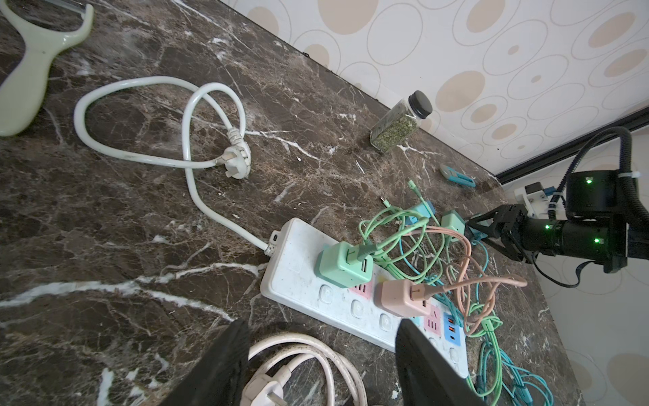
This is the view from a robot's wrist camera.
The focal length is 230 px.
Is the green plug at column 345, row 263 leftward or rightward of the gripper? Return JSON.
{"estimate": "right"}
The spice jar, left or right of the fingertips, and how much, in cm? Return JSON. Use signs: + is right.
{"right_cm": 13.6}
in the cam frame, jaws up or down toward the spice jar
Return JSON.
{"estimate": "up"}
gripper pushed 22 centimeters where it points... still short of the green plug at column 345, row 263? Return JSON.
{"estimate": false}
